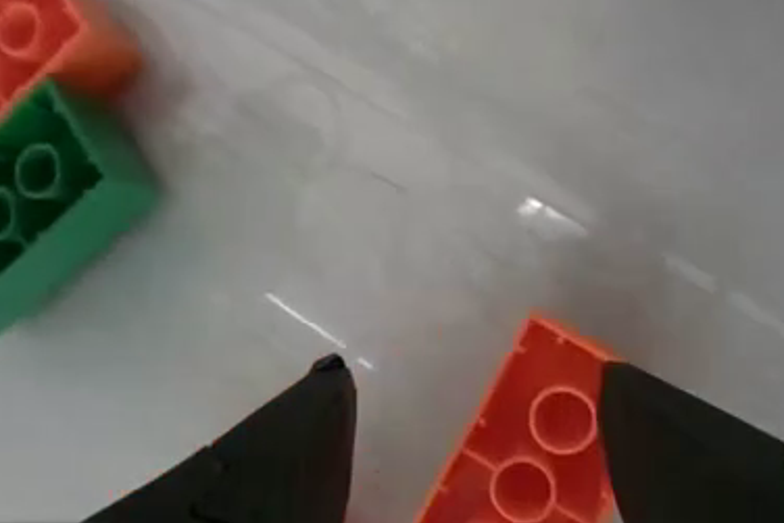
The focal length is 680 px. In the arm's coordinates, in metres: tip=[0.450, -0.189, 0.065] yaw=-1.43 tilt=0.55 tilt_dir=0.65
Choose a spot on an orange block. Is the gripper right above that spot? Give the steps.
Orange block: at (511, 486)
Where the gripper would land: (503, 383)
Error right in the image ≈ 0.001 m
Error up in the image ≈ -0.019 m
Image right, in the arm's axes = (cos(yaw), sin(yaw)) = (cos(-1.43), sin(-1.43)) = (0.140, -0.990)
Image up, in the arm's axes = (-sin(yaw), cos(yaw)) = (0.990, 0.140)
Move = error right · image right + error up · image up = 0.001 · (0.140, -0.990) + (-0.019) · (0.990, 0.140) = (-0.019, -0.004) m
Goal = tip + move = (0.450, -0.189) + (-0.019, -0.004) = (0.431, -0.193) m
Length of the move = √((-0.019)² + (-0.004)²) = 0.019 m
Lined up (within 0.02 m)? 0.019 < 0.02, so yes
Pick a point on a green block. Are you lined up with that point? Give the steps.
Green block: at (11, 213)
Where the gripper would land: (503, 383)
Error right in the image ≈ -0.122 m
Error up in the image ≈ 0.040 m
Image right, in the arm's axes = (cos(yaw), sin(yaw)) = (cos(-1.43), sin(-1.43)) = (0.140, -0.990)
Image up, in the arm's axes = (-sin(yaw), cos(yaw)) = (0.990, 0.140)
Move = error right · image right + error up · image up = -0.122 · (0.140, -0.990) + 0.040 · (0.990, 0.140) = (0.023, 0.126) m
Goal = tip + move = (0.450, -0.189) + (0.023, 0.126) = (0.473, -0.063) m
Length of the move = √(0.023² + 0.126²) = 0.128 m
Lined up (within 0.02 m)? 0.128 ≥ 0.02, so no
